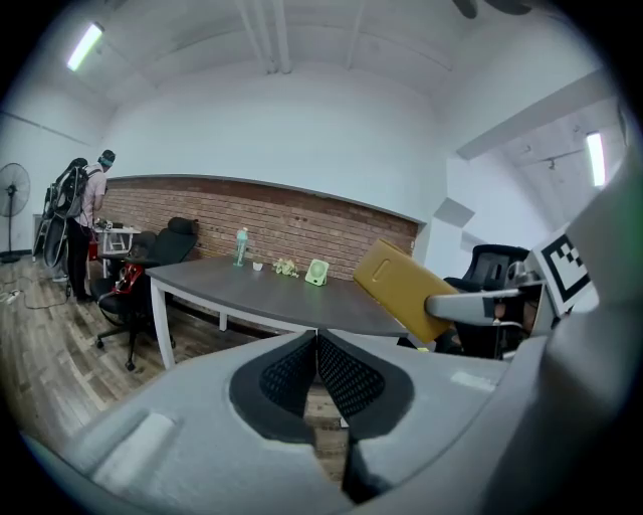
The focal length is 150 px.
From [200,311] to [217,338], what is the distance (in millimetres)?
388

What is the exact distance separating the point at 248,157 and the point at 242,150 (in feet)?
0.343

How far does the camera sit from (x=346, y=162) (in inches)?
45.09

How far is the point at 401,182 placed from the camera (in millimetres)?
1184

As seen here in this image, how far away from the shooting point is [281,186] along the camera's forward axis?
1.201 meters

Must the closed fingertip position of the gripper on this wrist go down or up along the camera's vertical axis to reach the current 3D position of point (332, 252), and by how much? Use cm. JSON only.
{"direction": "up", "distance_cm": 8.1}

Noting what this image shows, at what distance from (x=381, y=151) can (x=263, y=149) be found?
1.033 meters

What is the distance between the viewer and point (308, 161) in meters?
1.131

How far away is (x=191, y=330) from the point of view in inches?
43.89

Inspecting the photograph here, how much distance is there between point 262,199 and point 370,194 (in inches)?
37.00

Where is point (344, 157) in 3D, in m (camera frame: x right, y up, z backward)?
(0.199, 0.833, -1.141)

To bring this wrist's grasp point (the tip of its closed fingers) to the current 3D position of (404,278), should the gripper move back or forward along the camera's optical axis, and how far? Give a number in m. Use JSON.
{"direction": "forward", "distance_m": 0.083}

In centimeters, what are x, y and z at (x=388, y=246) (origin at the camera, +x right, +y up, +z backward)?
(10.3, 1.4, -21.8)

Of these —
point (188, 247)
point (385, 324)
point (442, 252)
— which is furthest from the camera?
point (442, 252)

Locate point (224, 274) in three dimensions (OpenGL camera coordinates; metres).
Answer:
(-0.542, -0.102, -0.772)

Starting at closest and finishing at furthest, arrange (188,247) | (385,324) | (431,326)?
(431,326), (385,324), (188,247)

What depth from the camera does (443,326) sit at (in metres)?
0.148

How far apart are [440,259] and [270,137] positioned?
1.887m

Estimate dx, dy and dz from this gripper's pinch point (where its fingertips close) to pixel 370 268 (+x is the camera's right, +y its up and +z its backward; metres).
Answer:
(0.068, 0.035, -0.116)

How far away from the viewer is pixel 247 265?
111.4 cm

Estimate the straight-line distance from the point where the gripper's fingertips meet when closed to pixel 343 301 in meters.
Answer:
0.735

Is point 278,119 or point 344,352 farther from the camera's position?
point 278,119

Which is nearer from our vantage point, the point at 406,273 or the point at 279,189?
the point at 406,273

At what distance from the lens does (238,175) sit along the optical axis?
111.5 centimetres

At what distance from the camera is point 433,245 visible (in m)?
1.189

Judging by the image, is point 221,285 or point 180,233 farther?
point 180,233

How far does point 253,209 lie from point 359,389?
145.2cm
